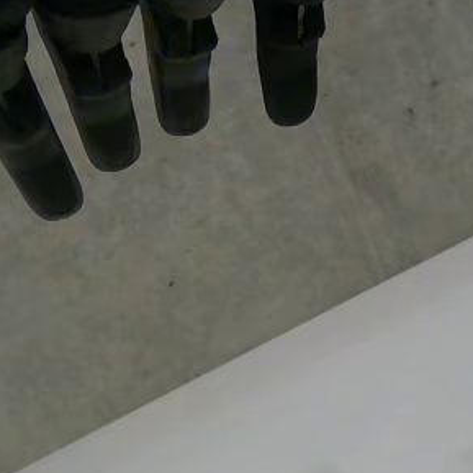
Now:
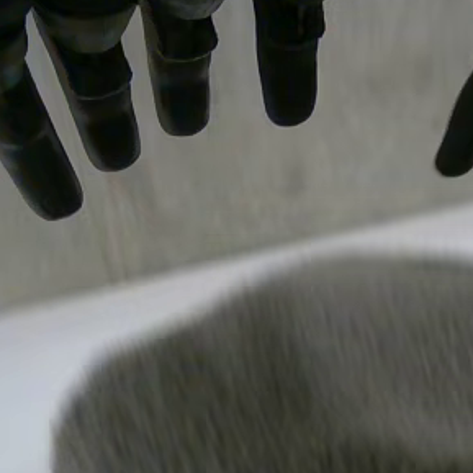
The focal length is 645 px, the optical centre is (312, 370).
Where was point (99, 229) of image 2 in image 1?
[356, 236]
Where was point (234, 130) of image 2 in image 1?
[457, 111]
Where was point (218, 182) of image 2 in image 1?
[451, 164]
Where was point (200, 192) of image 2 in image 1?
[436, 178]
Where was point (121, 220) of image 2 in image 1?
[373, 222]
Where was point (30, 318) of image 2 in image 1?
[319, 326]
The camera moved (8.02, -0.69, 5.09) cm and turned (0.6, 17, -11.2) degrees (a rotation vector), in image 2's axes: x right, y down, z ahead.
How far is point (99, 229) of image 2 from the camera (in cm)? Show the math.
Match in image 1: (356, 236)
Lens distortion: small
Corrected for the turn = (356, 236) rotated by (-0.6, -17, 11.2) degrees = (189, 233)
Parallax in x = 189 - 99 = 90 px
Pixels from centre = 189 - 312 = -123 px
Depth = (focal length · move right - pixels from centre · move ahead) / parallax = (645 · 8.02 - (-123) · 5.09) / 90 = (5172.9 - (-626.07)) / 90 = 5798.97 / 90 = 64.4 cm
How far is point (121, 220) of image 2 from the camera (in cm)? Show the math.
Match in image 1: (373, 222)
Lens distortion: small
Corrected for the turn = (373, 222) rotated by (-0.6, -17, 11.2) degrees = (209, 224)
Parallax in x = 209 - 121 = 88 px
Pixels from centre = 209 - 312 = -103 px
Depth = (focal length · move right - pixels from centre · move ahead) / parallax = (645 · 8.02 - (-103) · 5.09) / 88 = (5172.9 - (-524.27)) / 88 = 5697.17 / 88 = 64.7 cm
